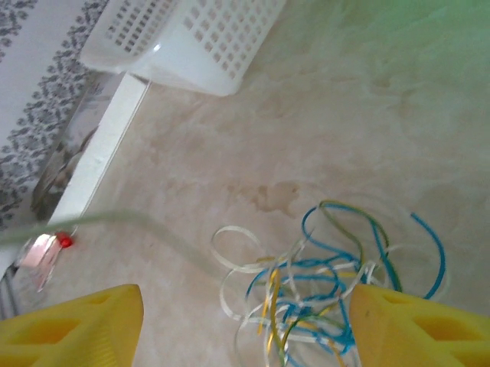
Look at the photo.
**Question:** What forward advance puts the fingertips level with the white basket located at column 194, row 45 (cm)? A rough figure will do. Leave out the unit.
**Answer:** 20

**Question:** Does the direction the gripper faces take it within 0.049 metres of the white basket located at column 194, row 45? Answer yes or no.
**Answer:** No.

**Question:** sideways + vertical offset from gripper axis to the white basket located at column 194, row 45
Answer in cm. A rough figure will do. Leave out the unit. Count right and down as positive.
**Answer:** [-4, -7]

